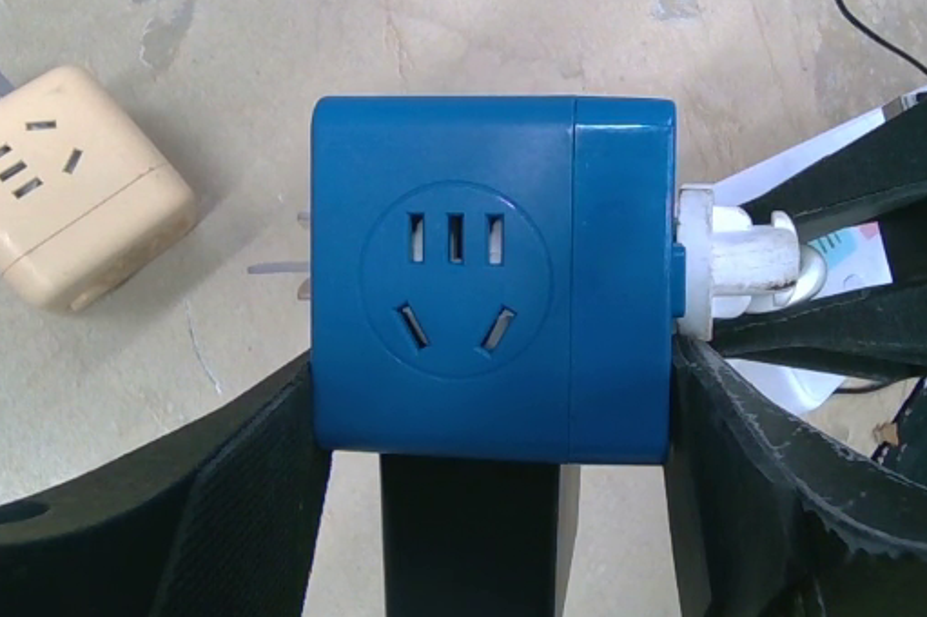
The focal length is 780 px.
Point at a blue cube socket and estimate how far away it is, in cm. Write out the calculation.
Pixel: (492, 271)
Edge pixels: (312, 279), (681, 279)
Apparent size = 681 − 312 = 369 px
True size ≈ 5.8 cm
Distance from the camera = focal length × true size ÷ apparent size = 780 × 5.8 ÷ 369 = 12.3 cm
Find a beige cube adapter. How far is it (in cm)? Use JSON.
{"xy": [44, 173], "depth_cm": 22.9}
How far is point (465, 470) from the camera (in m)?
0.140
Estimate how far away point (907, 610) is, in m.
0.056
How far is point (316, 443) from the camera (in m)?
0.125
